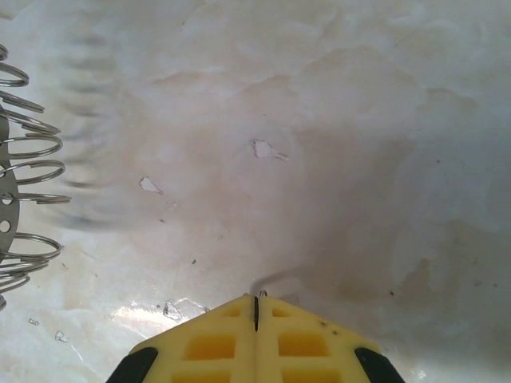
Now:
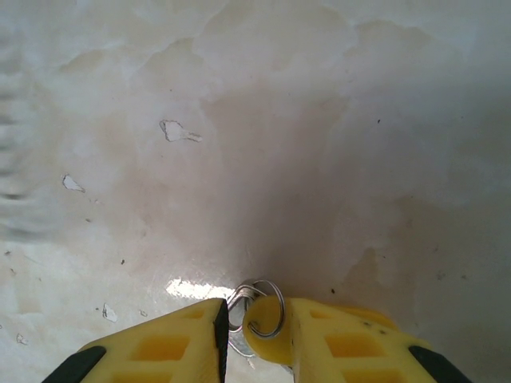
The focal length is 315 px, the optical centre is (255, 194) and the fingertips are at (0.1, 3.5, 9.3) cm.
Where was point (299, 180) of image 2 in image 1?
[369, 201]
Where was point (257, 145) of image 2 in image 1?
[337, 169]
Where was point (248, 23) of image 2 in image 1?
[341, 73]
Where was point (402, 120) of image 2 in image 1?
[456, 163]
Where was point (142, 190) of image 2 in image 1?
[224, 197]
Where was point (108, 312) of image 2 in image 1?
[169, 310]
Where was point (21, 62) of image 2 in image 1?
[113, 70]
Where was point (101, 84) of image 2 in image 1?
[196, 101]
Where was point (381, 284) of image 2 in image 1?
[431, 288]
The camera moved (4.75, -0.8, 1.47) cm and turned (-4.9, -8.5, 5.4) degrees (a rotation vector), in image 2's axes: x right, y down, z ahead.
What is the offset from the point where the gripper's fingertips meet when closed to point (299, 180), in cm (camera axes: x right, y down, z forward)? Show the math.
In image 1: (369, 201)
Lens distortion: small
Without the rotation = (369, 201) rotated by (4.9, 8.5, -5.4) degrees = (425, 160)
Disparity in x = 425 − 299 = 126 px
Pixels from centre = 425 − 255 = 170 px
Depth = (focal length × move right − pixels from centre × move ahead) / disparity = (315 × 4.75 − 170 × 1.47) / 126 = (1496.25 − 249.9) / 126 = 1246.35 / 126 = 9.9 cm
Right of the camera = (x − centre x) × depth / focal length = (299 − 255) × 9.9 / 315 = 1.4 cm
Down from the camera = (y − centre y) × depth / focal length = (180 − 194) × 9.9 / 315 = -0.4 cm
From the fingertips = (right, down, depth) − fingertips = (1.4, -0.4, 9.9) − (0.1, 3.5, 9.3) = (1.3, -3.9, 0.6) cm
Would the fingertips close on that exact spot? no
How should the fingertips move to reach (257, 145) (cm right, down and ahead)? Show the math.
In image 1: (337, 169)
Lens distortion: small
Without the rotation = (337, 169) rotated by (4.9, 8.5, -5.4) degrees = (386, 129)
Disparity in x = 386 − 257 = 129 px
Pixels from centre = 386 − 255 = 131 px
Depth = (focal length × move right − pixels from centre × move ahead) / disparity = (315 × 4.75 − 131 × 1.47) / 129 = (1496.25 − 192.57) / 129 = 1303.68 / 129 = 10.1 cm
Right of the camera = (x − centre x) × depth / focal length = (257 − 255) × 10.1 / 315 = 0.1 cm
Down from the camera = (y − centre y) × depth / focal length = (145 − 194) × 10.1 / 315 = -1.6 cm
From the fingertips = (right, down, depth) − fingertips = (0.1, -1.6, 10.1) − (0.1, 3.5, 9.3) = (0.0, -5.1, 0.8) cm
Would the fingertips close on that exact spot? no
